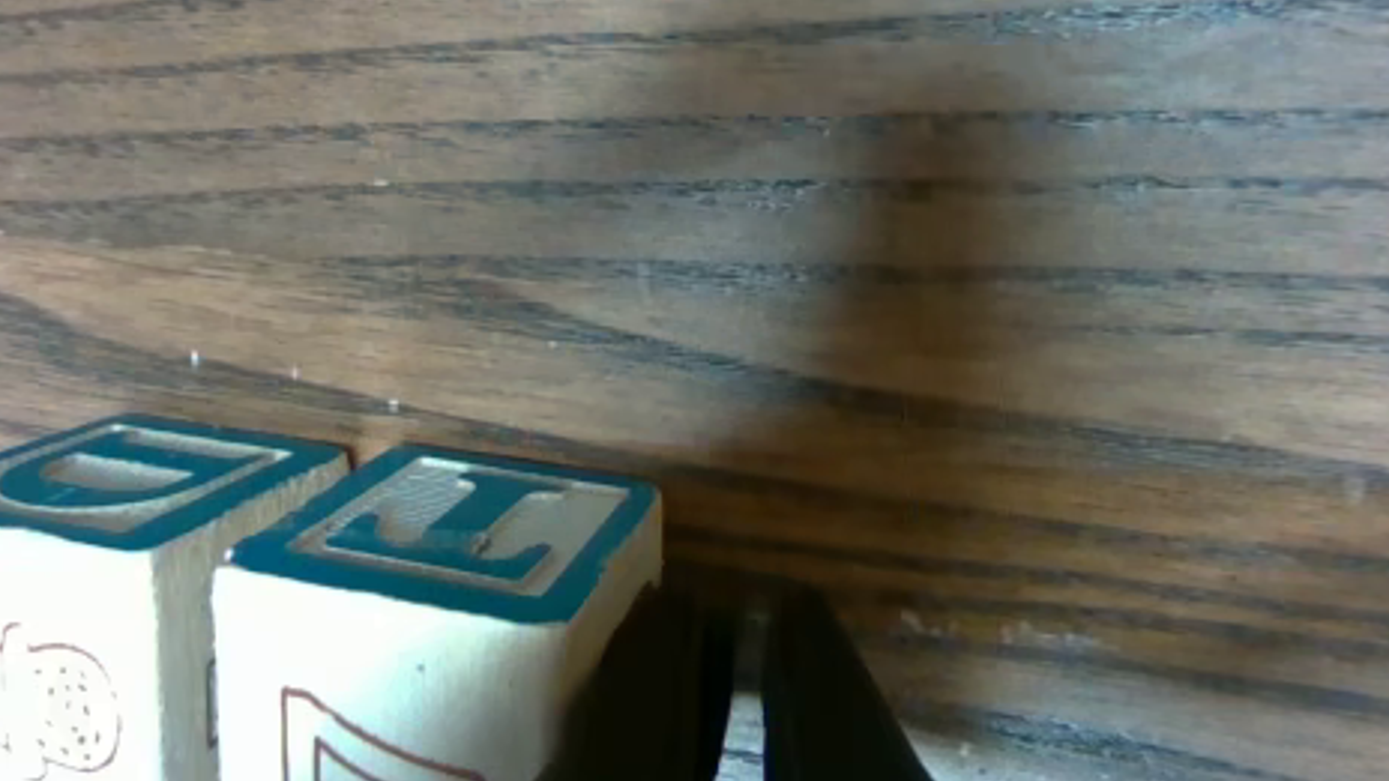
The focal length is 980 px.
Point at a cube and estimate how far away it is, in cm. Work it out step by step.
Pixel: (420, 608)
Edges: (220, 640), (606, 640)
Size in pixels = 606 − 220 = 386 px
True size ≈ 3.1 cm
Depth = focal length × true size / size in pixels = 980 × 3.1 / 386 = 7.9 cm
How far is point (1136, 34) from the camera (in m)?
0.084
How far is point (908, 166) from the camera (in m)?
0.089
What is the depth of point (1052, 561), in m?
0.092
